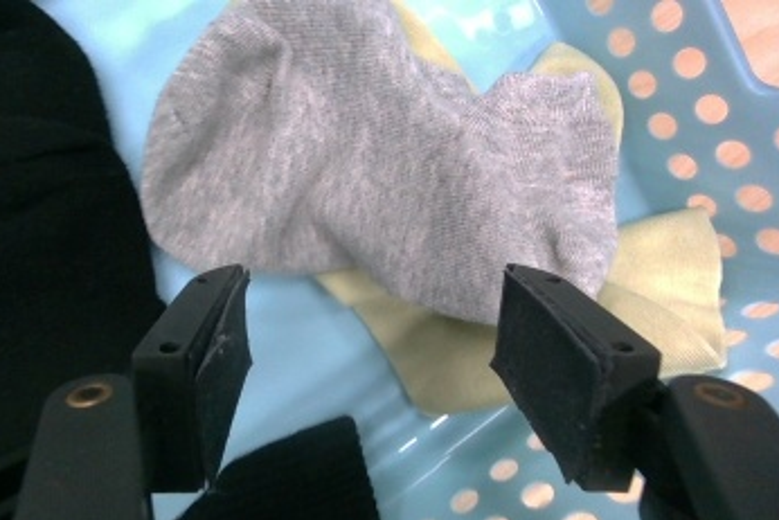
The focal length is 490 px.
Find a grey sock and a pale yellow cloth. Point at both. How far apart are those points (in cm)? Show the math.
Grey sock: at (390, 169), depth: about 12.6 cm
Pale yellow cloth: at (669, 293), depth: about 14.6 cm
Difference across the image: about 9.3 cm
Depth difference = 14.6 - 12.6 = 2.0 cm
Total distance = sqrt(difference across the image^2 + depth difference^2) = sqrt(9.3^2 + 2.0^2) = 9.5 cm
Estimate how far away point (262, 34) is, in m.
0.130
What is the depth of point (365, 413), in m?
0.156
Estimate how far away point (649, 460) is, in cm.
6.7
